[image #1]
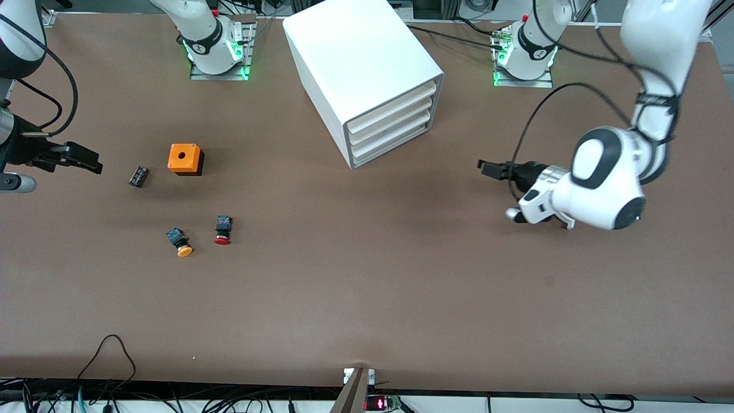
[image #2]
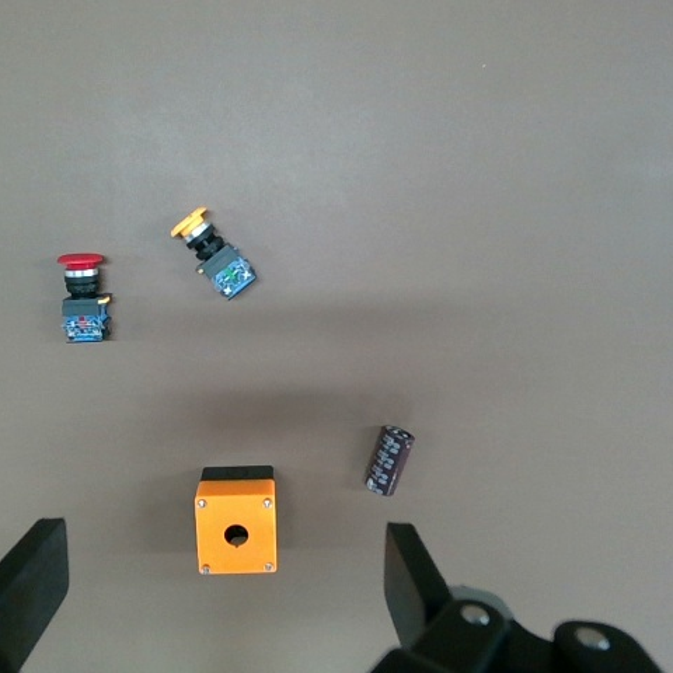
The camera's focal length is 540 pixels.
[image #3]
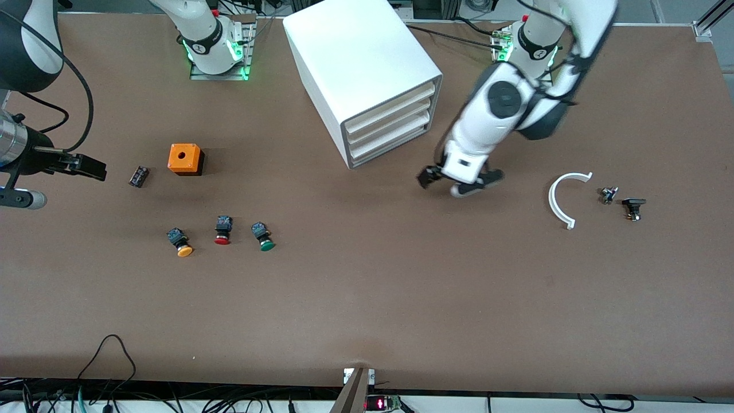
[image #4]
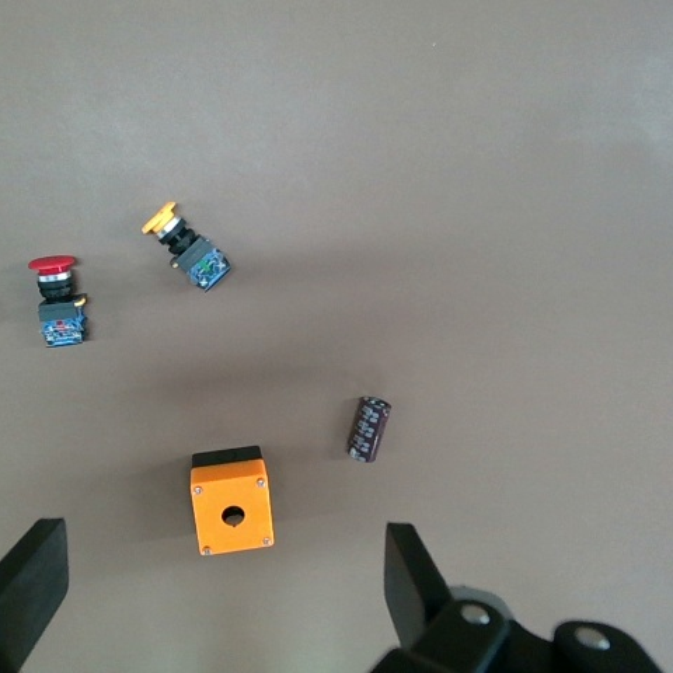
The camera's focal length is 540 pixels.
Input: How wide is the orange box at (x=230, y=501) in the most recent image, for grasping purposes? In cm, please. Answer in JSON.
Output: {"estimate_cm": 7.2}
